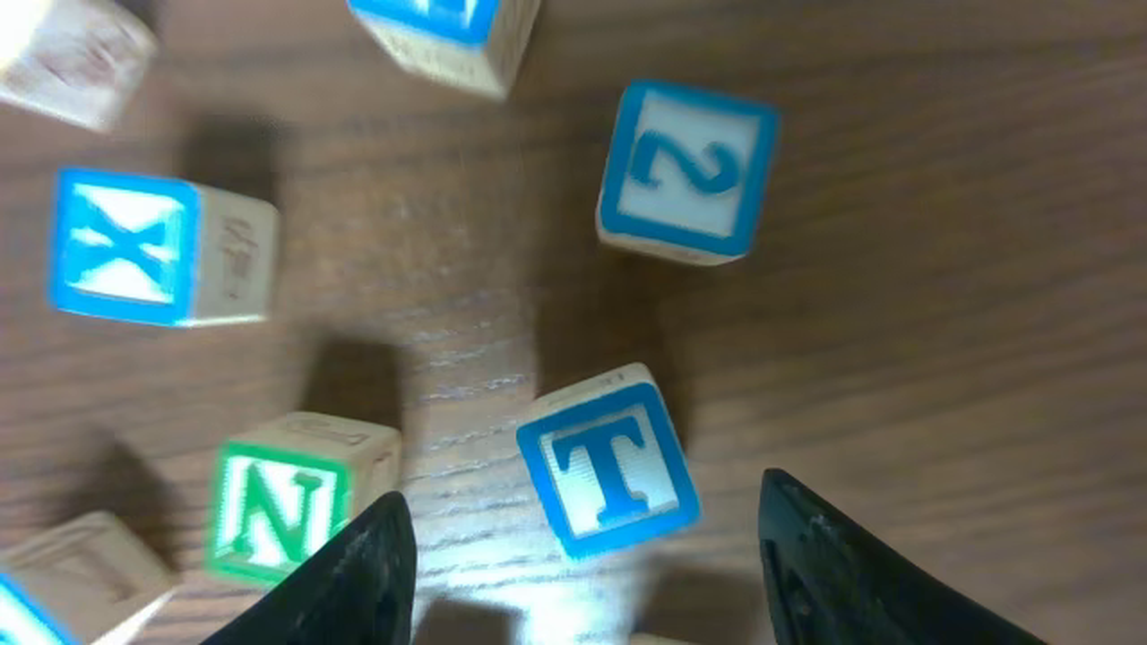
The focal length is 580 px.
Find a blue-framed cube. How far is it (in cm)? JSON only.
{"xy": [126, 251], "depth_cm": 12.1}
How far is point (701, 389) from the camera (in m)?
0.145
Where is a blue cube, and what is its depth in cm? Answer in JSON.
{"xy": [694, 135], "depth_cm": 11.4}
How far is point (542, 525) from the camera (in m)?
0.149
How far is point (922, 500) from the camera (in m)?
0.143
